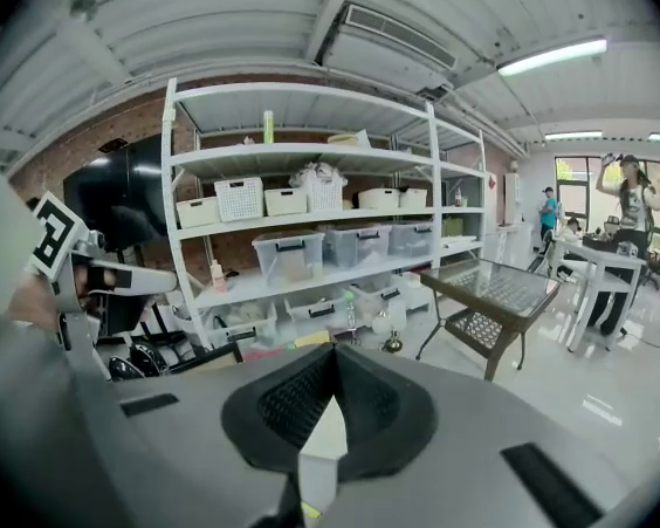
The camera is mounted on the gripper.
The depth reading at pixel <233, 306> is 4.2 ft.
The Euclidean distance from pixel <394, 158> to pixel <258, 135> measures 4.0 ft.
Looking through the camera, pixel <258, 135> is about 4.4 ft away.
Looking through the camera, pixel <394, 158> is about 3.7 ft away.
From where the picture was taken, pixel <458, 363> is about 3.2 ft away.
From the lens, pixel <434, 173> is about 4.2 ft away.
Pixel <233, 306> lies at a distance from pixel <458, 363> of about 5.7 ft.
